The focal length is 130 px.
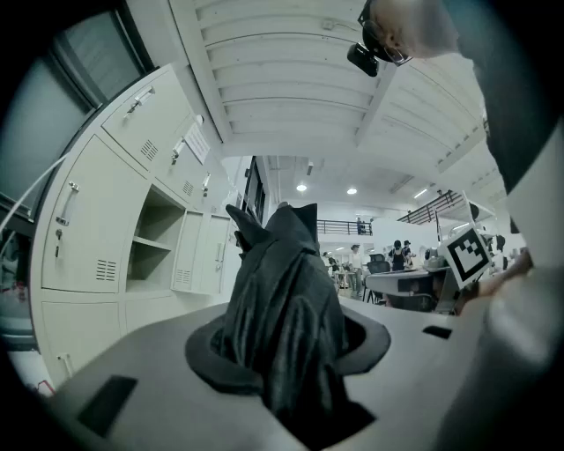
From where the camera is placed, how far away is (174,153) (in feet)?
1.557

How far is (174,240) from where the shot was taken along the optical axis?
1.900 ft

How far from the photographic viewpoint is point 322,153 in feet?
5.422

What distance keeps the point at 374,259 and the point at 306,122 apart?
257.1 cm

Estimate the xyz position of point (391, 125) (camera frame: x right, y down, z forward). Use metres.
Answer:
(1.411, -1.313, 1.187)

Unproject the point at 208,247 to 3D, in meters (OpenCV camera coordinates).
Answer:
(-0.378, 0.106, 0.620)

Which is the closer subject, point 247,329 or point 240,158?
point 247,329

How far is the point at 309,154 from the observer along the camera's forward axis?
1.708 meters

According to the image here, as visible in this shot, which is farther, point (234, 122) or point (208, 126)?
point (234, 122)

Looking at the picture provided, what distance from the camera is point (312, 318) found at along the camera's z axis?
2.40 inches

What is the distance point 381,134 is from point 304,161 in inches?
137.65

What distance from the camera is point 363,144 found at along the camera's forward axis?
1544 mm

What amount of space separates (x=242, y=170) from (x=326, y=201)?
440.2 cm

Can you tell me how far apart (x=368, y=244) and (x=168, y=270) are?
5.751m

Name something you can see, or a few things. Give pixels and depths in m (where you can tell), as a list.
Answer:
- umbrella (282,300): 0.068 m
- open locker (152,251)

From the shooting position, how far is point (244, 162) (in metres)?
2.669

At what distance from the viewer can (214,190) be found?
2.909 ft

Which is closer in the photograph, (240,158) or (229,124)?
(229,124)
